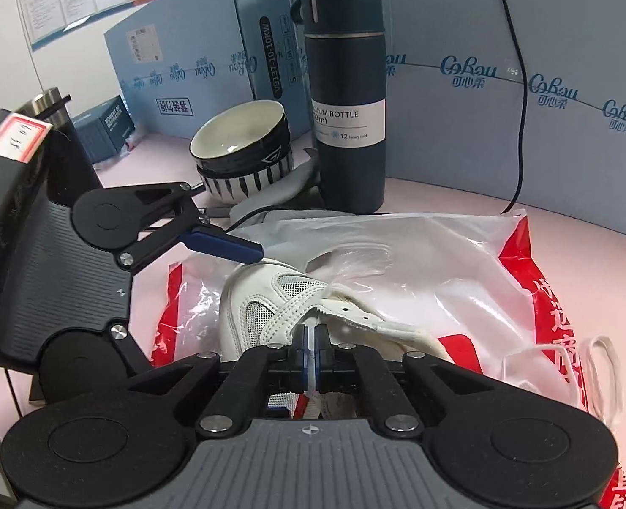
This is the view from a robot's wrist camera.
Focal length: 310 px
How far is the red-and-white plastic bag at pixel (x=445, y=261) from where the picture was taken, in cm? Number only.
23.5
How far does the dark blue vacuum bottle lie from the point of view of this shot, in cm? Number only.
23.2
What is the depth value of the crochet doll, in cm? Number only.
Not in view
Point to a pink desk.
(x=571, y=245)
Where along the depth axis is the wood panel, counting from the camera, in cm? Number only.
Not in the image
